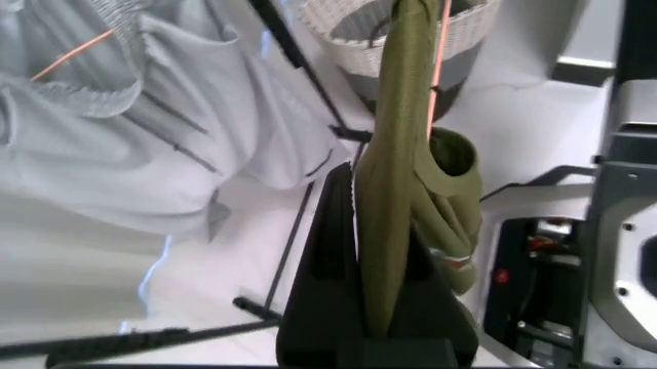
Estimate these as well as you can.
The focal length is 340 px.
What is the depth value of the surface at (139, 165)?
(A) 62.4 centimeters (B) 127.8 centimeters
A

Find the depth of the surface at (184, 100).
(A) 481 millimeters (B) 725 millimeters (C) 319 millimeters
A

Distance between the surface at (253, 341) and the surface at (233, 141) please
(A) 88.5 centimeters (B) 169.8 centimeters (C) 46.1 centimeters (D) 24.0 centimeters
A

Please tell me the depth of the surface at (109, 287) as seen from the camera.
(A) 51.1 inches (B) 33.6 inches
A

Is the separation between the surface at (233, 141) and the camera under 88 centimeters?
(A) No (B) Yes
B

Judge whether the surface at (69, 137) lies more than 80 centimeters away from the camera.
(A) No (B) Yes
A

